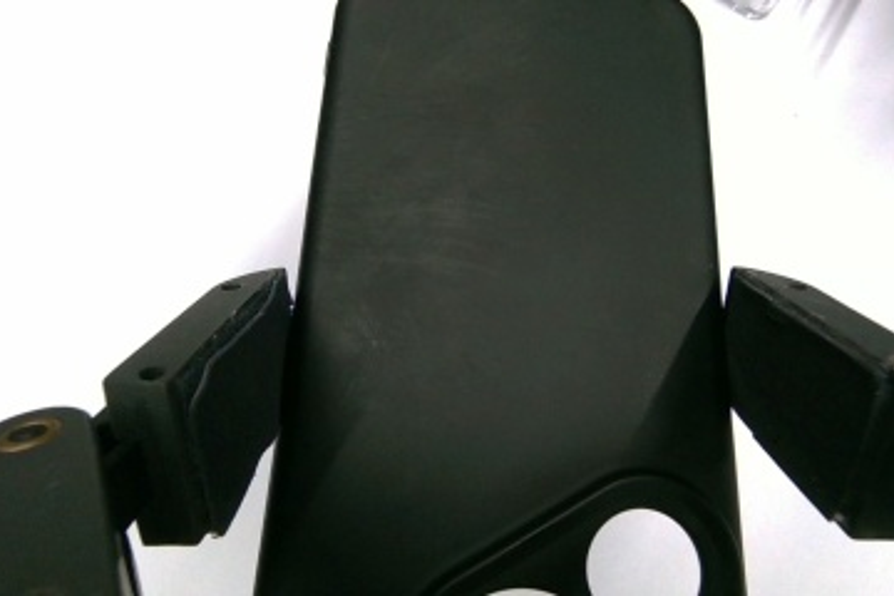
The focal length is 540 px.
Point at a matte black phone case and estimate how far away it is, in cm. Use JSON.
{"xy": [505, 398], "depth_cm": 8.3}
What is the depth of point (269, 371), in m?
0.082
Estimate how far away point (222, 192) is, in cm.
22.5
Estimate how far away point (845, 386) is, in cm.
6.3
